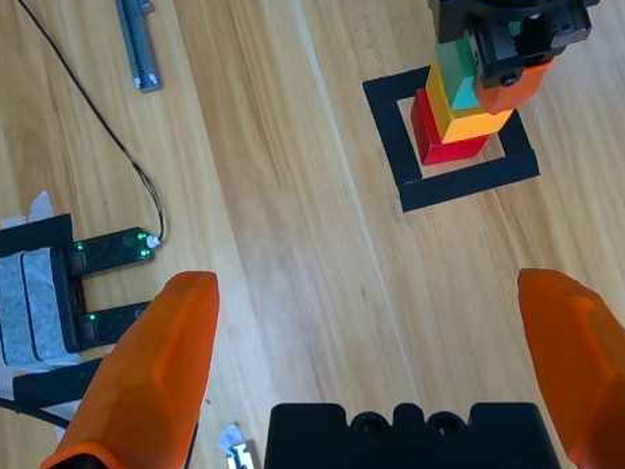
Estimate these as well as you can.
**Question:** Measure the straight-line distance from the spot at pixel (x=76, y=185) to the spot at pixel (x=458, y=328). Measure in cm. Leave out the unit.
**Answer:** 28.9

**Question:** the camera and the spot at pixel (x=76, y=185) more than 30 cm apart? Reply YES or NO.
**Answer:** YES

**Question:** Please compute the straight-line distance between the spot at pixel (x=501, y=293) and the spot at pixel (x=570, y=20). Measure in cm. Leave out the unit.
**Answer:** 20.8

**Question:** What's the camera depth reading for the spot at pixel (x=501, y=293)? Measure in cm. Leave out the unit.
**Answer:** 35.6

**Question:** Taking 9 cm as the threshold, is the spot at pixel (x=586, y=27) beyond it from the camera? Reply YES or NO.
**Answer:** YES

**Question:** What's the range from the camera to the spot at pixel (x=248, y=109)? Measure in cm. Leave out the unit.
**Answer:** 39.3

